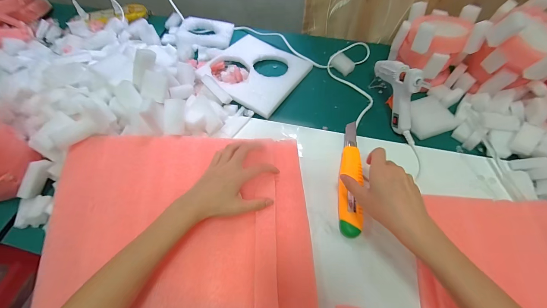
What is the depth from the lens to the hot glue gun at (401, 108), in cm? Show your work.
Edges: (383, 60), (409, 143)
Physical span parallel to the image plane ≈ 14.9 cm
Span in pixels = sqrt((409 - 383)^2 + (143 - 60)^2) = 87 px
Focal length ≈ 250 px
Depth = focal length * physical span / span in pixels = 250 * 14.9 / 87 = 42.8 cm
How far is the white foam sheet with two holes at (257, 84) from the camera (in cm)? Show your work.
Edges: (222, 50), (286, 97)
Physical span parallel to the image plane ≈ 16.5 cm
Span in pixels = sqrt((286 - 222)^2 + (97 - 50)^2) = 79 px
Depth = focal length * physical span / span in pixels = 250 * 16.5 / 79 = 52.2 cm
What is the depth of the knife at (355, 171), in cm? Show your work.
Edges: (350, 122), (350, 238)
Physical span parallel to the image plane ≈ 17.7 cm
Span in pixels = 238 - 122 = 116 px
Depth = focal length * physical span / span in pixels = 250 * 17.7 / 116 = 38.1 cm
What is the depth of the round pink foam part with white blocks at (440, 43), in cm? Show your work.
Edges: (475, 5), (432, 85)
Physical span parallel to the image plane ≈ 16.7 cm
Span in pixels = sqrt((475 - 432)^2 + (85 - 5)^2) = 91 px
Depth = focal length * physical span / span in pixels = 250 * 16.7 / 91 = 45.9 cm
